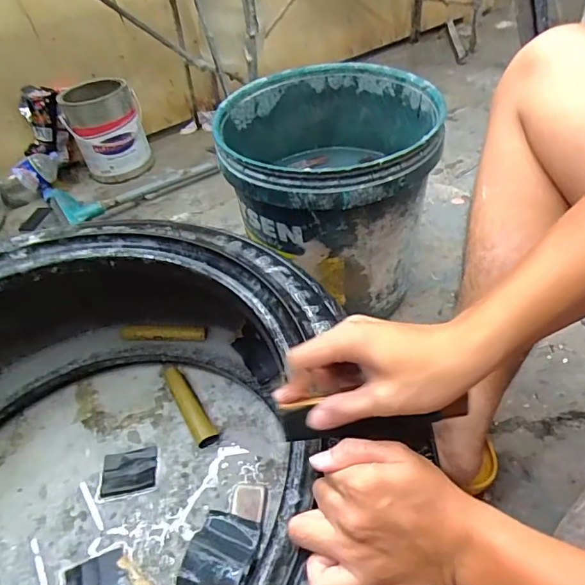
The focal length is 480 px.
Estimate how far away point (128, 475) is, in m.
0.643
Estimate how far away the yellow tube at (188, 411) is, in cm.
70.1
